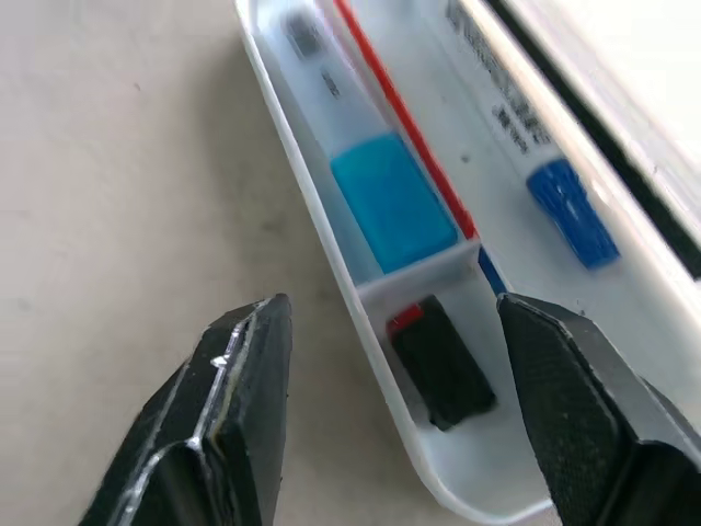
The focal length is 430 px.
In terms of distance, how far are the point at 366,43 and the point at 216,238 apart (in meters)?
0.09

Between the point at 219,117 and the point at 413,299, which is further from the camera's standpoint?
the point at 219,117

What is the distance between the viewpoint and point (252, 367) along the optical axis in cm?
7.0

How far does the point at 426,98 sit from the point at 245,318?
0.368 ft

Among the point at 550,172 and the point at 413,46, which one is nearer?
the point at 550,172

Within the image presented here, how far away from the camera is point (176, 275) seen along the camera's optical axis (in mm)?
146

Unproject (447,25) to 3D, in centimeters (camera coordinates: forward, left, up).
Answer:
(15.9, -3.7, 8.9)

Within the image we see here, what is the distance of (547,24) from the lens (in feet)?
0.41

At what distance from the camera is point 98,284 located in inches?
5.83

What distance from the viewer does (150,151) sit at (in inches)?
6.53

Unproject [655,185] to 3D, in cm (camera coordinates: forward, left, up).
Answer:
(10.2, -7.4, 1.9)

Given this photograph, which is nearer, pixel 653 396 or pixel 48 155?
pixel 653 396

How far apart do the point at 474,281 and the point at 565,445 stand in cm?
6.3

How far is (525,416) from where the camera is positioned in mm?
88

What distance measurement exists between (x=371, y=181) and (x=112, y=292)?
96 mm

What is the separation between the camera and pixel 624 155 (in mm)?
108

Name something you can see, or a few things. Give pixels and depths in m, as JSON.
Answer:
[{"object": "light-blue cap", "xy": [389, 214], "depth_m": 0.127}]

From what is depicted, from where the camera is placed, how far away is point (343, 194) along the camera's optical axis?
13.3 centimetres
